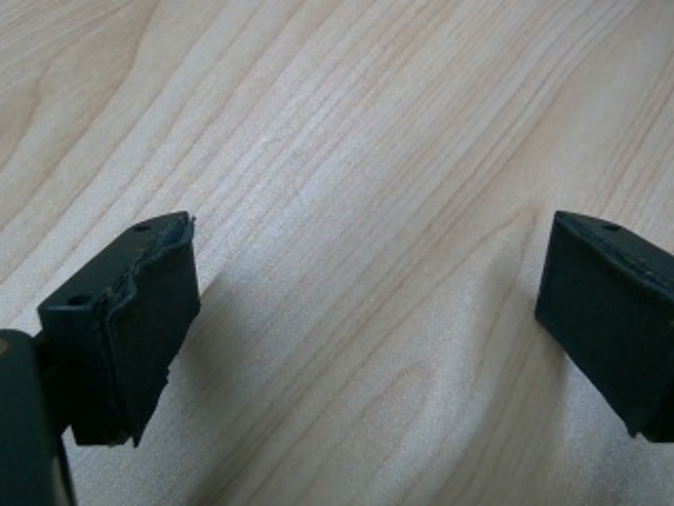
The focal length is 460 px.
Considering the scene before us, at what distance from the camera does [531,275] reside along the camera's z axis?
0.345 ft

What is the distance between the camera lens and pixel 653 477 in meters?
0.087

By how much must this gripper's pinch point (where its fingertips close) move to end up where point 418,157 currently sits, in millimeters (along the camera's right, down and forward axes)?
(16, -20, 11)

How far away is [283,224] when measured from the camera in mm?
110

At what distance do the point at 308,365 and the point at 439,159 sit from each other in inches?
2.43

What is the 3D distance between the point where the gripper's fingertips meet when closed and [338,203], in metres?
0.010

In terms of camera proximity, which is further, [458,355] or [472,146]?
[472,146]

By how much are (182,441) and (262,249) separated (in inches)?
1.72

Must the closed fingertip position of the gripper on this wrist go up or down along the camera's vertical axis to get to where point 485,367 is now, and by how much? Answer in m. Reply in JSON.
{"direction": "down", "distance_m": 0.029}

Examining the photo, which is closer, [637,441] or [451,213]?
[637,441]

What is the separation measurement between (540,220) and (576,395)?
0.041 meters

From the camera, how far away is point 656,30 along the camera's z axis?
139 millimetres

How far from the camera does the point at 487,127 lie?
12.2cm

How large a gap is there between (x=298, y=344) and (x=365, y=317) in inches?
0.62

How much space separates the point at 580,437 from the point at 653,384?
0.031 m

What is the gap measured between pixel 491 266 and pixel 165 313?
71 mm

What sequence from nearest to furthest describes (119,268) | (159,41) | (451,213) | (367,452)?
(119,268) → (367,452) → (451,213) → (159,41)

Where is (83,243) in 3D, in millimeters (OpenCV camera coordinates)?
(-60, -2, 108)

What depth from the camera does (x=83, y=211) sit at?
0.111 meters

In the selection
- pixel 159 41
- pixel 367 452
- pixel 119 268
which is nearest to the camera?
pixel 119 268

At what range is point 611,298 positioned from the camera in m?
0.072

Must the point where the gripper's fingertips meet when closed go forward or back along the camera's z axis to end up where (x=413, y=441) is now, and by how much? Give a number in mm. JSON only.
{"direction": "back", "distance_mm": 18}

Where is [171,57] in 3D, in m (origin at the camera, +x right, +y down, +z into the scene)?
(-0.048, -0.057, 0.132)

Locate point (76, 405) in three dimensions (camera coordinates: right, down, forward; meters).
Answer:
(-0.036, 0.021, 0.063)

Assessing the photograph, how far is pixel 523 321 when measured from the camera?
0.330 feet

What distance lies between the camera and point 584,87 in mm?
129
